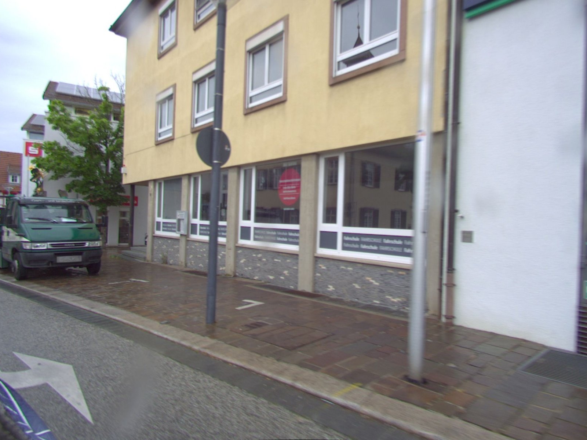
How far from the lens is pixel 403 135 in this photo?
6050 millimetres

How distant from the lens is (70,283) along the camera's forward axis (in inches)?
371

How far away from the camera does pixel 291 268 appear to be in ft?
27.2

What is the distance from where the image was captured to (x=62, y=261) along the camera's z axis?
972 cm

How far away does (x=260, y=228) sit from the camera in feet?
30.8

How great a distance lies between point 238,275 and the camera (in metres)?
10.0

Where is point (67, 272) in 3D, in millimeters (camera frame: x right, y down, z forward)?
(-6892, 1572, 11382)

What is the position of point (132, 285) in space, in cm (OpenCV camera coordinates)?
(-1109, 443, 2572)

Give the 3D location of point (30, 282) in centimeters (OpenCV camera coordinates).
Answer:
(-662, 153, 943)

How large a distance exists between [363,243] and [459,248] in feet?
6.81

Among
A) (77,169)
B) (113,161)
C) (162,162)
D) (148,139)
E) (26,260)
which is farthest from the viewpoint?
(113,161)

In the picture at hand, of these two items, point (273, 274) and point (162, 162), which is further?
point (162, 162)

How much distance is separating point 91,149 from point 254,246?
54.5 ft

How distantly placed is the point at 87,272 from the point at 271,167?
6.21m

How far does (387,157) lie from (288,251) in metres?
3.31

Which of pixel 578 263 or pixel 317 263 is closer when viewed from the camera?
pixel 578 263

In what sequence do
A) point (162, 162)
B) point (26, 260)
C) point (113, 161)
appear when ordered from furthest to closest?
point (113, 161), point (162, 162), point (26, 260)

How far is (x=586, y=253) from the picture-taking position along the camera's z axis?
156 inches

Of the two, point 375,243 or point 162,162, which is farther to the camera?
point 162,162

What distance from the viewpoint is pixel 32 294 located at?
8.00 metres

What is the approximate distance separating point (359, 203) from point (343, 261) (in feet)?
26.5

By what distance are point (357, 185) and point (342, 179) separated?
25.7 feet

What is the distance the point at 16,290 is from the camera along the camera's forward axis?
8.47 metres
